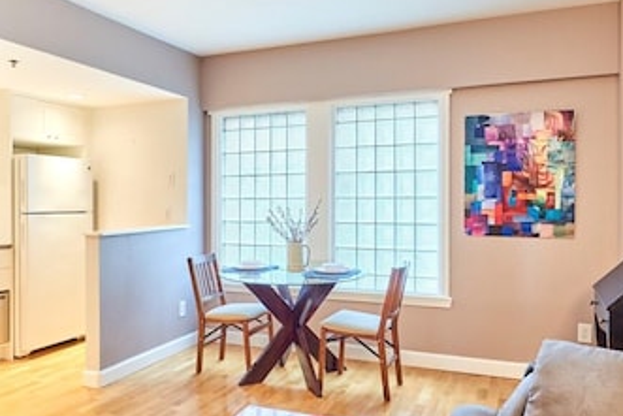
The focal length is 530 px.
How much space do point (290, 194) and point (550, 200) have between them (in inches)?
85.1

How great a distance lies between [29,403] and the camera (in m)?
3.47

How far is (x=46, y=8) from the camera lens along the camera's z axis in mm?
3353

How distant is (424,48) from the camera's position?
433 centimetres

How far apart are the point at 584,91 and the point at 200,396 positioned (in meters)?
3.50

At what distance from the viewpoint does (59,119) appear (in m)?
4.97

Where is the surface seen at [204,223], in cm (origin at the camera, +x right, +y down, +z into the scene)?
(-107, 15, 518)

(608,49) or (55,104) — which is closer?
(608,49)

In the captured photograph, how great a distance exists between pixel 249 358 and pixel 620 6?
12.0ft

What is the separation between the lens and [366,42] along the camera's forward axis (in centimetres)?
452

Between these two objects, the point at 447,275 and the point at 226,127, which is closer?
the point at 447,275

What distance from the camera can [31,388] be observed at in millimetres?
3763

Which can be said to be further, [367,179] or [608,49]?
[367,179]

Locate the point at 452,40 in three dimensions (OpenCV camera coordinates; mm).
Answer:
(1099, -1322, 4238)

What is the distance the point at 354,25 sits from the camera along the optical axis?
13.9ft

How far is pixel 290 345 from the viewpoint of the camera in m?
4.24

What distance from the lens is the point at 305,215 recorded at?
4832 mm

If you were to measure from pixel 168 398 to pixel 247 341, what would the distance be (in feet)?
2.40

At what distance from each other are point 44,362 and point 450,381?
10.9ft

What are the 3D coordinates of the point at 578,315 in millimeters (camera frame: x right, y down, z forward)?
(1934, 780, 3996)

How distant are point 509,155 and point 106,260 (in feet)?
10.3
